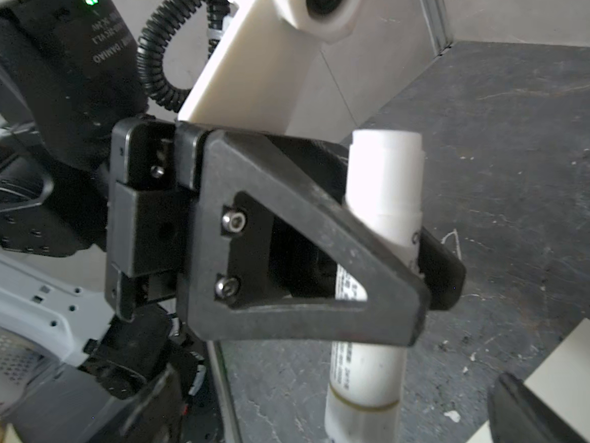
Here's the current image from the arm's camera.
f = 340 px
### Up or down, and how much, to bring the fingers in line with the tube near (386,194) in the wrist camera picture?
Up: 43 mm.

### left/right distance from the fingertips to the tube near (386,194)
Right: 15 mm.

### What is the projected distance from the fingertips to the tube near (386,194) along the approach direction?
25 mm.

